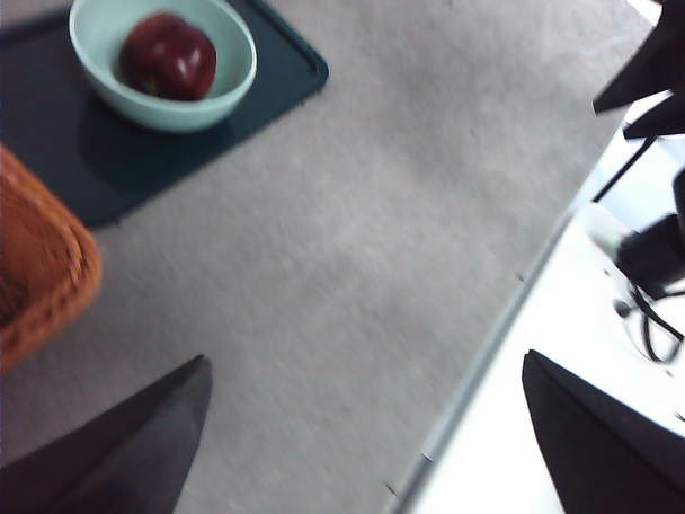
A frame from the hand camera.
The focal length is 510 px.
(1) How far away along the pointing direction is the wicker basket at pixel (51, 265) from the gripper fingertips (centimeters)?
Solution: The wicker basket at pixel (51, 265): 14.6 cm.
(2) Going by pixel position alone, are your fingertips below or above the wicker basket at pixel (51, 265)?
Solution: The fingertips appear below the wicker basket at pixel (51, 265) in the photo.
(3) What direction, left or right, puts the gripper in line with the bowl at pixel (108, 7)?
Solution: I'd say left.
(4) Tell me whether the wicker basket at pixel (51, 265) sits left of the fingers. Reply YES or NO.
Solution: YES
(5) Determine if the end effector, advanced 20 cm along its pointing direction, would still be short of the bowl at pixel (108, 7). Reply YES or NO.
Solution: YES
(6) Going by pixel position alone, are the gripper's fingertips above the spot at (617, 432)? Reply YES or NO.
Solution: YES.
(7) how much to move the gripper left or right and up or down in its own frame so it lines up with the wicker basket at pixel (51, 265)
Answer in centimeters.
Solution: Move the gripper 16.9 cm left and 3.5 cm down.
